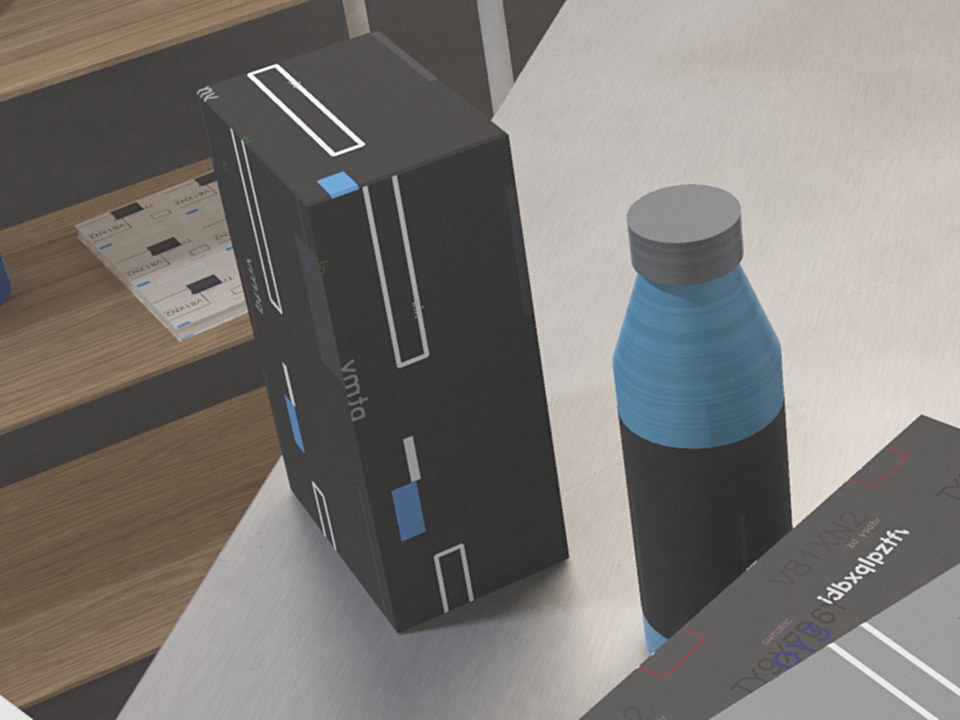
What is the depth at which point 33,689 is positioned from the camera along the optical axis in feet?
5.467

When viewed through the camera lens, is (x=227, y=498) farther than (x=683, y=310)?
Yes

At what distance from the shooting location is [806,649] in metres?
0.453

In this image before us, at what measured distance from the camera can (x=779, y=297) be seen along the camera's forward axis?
2.470ft

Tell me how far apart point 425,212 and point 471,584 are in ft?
0.439

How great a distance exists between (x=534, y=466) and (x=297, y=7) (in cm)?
224.0

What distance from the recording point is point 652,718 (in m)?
0.442

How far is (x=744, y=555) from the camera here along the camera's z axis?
559mm

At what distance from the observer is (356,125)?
1.880ft

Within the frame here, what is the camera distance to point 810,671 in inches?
11.53

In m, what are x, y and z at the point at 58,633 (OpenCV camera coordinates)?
(-0.364, 0.236, 1.722)

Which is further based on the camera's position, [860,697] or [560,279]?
[560,279]

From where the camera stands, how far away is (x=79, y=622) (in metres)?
1.730

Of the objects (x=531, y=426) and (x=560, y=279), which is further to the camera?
(x=560, y=279)

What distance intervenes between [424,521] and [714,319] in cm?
13.0

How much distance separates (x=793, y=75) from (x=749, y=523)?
394mm

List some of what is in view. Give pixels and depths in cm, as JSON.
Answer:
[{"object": "box", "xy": [392, 320], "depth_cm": 56.8}]

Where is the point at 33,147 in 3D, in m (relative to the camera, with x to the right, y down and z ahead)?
(-0.565, -0.269, 2.527)
